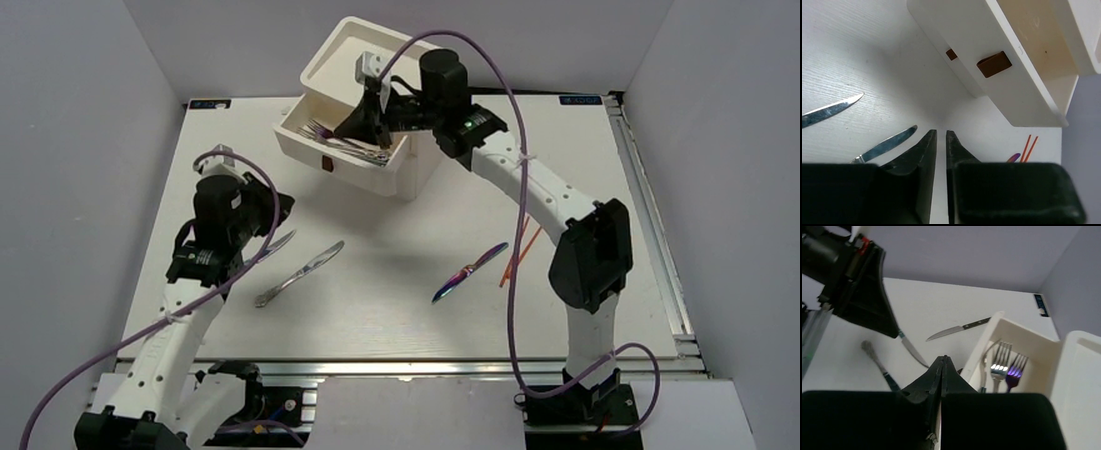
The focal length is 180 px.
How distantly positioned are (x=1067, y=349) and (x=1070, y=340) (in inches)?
0.66

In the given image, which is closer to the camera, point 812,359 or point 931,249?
point 812,359

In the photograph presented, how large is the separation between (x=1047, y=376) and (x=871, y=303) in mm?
300

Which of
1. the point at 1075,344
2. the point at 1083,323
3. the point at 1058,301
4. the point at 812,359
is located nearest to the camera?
the point at 1075,344

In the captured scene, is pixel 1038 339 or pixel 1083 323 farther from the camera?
pixel 1083 323

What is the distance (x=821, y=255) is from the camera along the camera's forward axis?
0.640 ft

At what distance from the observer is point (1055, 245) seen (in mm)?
570

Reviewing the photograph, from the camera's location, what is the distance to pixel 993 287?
2.316 ft

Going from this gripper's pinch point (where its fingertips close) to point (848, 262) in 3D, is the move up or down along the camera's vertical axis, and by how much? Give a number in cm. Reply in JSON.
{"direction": "up", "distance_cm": 10.3}

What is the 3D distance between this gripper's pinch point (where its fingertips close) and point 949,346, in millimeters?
368

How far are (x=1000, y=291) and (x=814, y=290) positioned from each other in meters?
0.610

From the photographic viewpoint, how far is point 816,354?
0.448m

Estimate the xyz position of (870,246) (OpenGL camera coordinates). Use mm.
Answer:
(-90, 106, -202)

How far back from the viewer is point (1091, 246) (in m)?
0.500

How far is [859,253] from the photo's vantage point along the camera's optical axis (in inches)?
7.93

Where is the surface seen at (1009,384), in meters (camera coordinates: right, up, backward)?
(0.095, -0.073, -0.303)

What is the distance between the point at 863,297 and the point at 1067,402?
0.278 metres

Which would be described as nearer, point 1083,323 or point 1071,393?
point 1071,393

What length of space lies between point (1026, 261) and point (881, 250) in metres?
0.555

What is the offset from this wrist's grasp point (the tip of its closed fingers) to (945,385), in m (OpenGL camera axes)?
(0.003, -0.005, 0.062)

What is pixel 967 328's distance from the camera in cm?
55.9

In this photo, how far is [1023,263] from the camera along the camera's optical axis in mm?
623

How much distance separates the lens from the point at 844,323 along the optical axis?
506 millimetres

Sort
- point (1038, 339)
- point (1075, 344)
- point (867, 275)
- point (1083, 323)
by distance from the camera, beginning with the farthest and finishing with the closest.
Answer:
point (1083, 323), point (1038, 339), point (1075, 344), point (867, 275)

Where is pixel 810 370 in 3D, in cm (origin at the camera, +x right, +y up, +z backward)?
(-33.3, -7.0, -42.5)

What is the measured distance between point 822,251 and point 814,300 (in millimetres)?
425

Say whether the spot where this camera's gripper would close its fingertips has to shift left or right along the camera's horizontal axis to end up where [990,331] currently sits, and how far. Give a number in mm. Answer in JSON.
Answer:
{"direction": "right", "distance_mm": 66}
